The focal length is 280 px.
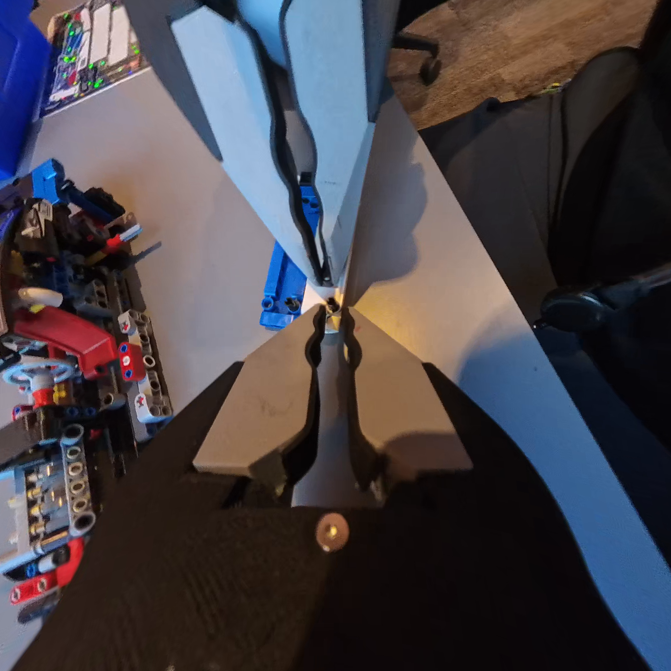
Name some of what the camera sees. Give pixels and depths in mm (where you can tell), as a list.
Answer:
- white table (174, 188): 213 mm
- small grey pin (331, 304)

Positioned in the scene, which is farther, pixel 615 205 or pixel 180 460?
pixel 615 205

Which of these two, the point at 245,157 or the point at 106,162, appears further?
the point at 106,162

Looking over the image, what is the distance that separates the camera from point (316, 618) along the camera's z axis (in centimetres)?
4.1

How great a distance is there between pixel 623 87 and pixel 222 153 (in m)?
0.302

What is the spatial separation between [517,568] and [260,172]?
0.135m

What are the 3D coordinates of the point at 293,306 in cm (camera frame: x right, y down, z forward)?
(-2.4, -1.6, 15.7)

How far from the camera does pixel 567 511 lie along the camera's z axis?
0.114 meters

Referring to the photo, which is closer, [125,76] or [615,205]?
[615,205]

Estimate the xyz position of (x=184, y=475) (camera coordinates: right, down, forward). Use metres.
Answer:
(-0.034, 0.031, 0.062)

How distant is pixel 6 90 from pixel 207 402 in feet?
1.318

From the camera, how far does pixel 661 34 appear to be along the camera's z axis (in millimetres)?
210

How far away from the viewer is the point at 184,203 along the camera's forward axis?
8.15 inches

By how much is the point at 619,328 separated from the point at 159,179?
1.101 ft

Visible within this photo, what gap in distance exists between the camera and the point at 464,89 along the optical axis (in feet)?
3.149

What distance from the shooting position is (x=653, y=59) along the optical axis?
0.528ft

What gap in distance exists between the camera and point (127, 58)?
270mm

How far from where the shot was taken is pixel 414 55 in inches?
41.09
